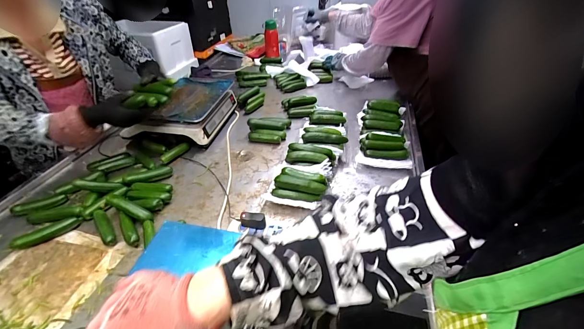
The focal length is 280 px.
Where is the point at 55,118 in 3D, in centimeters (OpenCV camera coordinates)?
(-56.3, -10.9, 66.4)

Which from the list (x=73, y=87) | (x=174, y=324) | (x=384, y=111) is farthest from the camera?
(x=384, y=111)

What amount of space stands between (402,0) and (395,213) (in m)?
0.87

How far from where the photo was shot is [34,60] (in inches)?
27.75

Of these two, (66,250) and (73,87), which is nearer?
(66,250)

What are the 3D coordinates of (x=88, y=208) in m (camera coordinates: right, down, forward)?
(-0.503, 0.109, 0.692)

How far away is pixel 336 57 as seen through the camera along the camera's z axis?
1.27m

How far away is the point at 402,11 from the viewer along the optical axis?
2.984 ft

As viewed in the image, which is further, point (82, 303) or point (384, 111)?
point (384, 111)

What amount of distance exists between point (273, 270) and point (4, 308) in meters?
0.60

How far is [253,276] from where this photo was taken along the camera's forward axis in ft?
0.87

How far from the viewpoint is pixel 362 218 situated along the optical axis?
29.7 centimetres

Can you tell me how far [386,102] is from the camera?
3.343ft

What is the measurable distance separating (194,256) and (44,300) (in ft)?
1.21

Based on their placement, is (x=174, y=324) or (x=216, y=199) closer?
(x=174, y=324)

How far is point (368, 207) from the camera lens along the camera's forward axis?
30.4 centimetres

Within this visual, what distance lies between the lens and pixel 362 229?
0.29 meters

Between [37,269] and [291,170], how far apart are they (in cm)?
59.1

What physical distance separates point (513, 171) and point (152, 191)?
749mm

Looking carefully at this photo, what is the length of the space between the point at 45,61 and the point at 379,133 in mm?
937

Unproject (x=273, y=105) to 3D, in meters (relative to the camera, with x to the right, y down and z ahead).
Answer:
(-0.079, -0.246, 1.160)

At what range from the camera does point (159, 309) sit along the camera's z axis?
0.25 m

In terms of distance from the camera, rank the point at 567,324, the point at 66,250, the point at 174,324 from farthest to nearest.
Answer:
the point at 66,250 → the point at 174,324 → the point at 567,324
